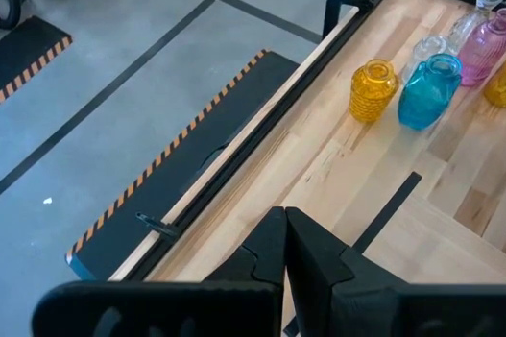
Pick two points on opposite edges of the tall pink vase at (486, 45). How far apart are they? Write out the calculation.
Physical size: about 5.9 cm
Endpoints: (471, 34), (500, 56)
Size in pixels = sqrt((500 - 471)^2 + (56 - 34)^2) = 36 px
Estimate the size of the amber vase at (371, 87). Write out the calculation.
Physical size: about 10.2 cm
Endpoints: (353, 116), (388, 63)
Size in pixels = sqrt((388 - 353)^2 + (116 - 63)^2) = 64 px
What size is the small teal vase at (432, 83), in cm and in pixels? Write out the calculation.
Physical size: about 12.5 cm
Endpoints: (410, 127), (448, 54)
Size in pixels = sqrt((448 - 410)^2 + (127 - 54)^2) = 82 px
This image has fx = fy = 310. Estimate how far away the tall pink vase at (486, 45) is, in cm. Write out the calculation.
Depth = focal length * physical size / size in pixels = 310 * 5.9 / 36 = 50.8 cm
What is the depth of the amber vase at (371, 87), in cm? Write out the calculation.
Depth = focal length * physical size / size in pixels = 310 * 10.2 / 64 = 49.4 cm
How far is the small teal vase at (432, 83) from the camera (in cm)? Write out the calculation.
Depth = focal length * physical size / size in pixels = 310 * 12.5 / 82 = 47.3 cm
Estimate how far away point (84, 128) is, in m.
1.720
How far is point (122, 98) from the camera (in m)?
1.789
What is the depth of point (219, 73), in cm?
179.5
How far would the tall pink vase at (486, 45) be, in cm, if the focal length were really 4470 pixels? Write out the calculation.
Depth = focal length * physical size / size in pixels = 4470 * 5.9 / 36 = 732.6 cm
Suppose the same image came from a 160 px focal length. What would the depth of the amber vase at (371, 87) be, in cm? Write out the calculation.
Depth = focal length * physical size / size in pixels = 160 * 10.2 / 64 = 25.5 cm
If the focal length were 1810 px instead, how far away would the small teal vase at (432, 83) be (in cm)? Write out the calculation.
Depth = focal length * physical size / size in pixels = 1810 * 12.5 / 82 = 275.9 cm
